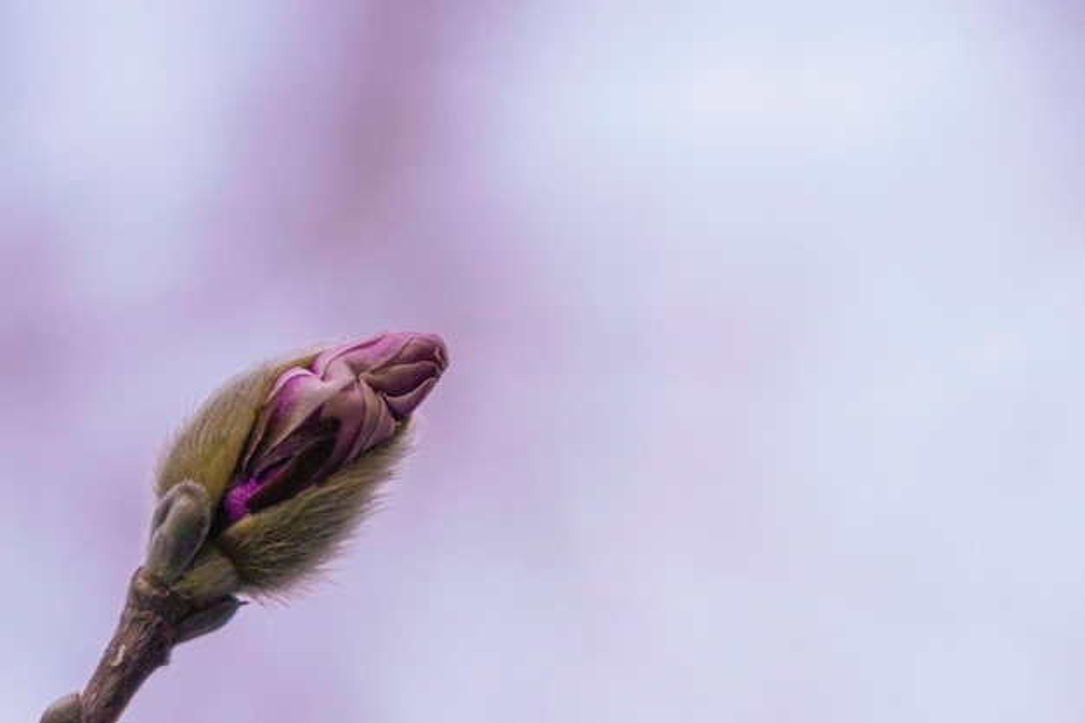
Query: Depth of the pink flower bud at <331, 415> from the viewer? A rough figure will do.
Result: 21 centimetres from the camera.
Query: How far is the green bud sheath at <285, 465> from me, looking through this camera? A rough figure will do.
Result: That's 21 centimetres.
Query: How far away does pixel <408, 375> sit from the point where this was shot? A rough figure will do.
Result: Approximately 22 centimetres.
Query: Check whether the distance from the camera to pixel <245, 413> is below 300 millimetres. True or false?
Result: True
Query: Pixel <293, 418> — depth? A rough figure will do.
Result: Its depth is about 21 centimetres.
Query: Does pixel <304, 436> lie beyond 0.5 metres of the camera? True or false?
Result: False
